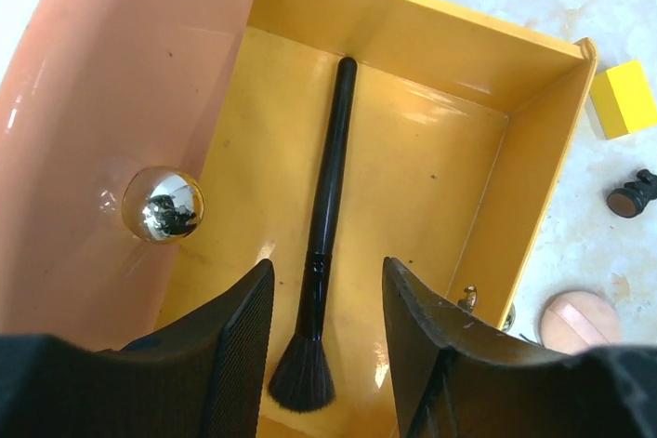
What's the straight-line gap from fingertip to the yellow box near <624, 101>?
Approximately 27.6 cm
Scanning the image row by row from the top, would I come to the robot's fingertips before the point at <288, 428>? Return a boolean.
True
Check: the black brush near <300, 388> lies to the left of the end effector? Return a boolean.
True
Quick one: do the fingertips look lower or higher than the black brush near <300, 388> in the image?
Higher
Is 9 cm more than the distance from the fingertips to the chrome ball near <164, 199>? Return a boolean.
True
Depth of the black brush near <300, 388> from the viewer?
Approximately 21.0 cm
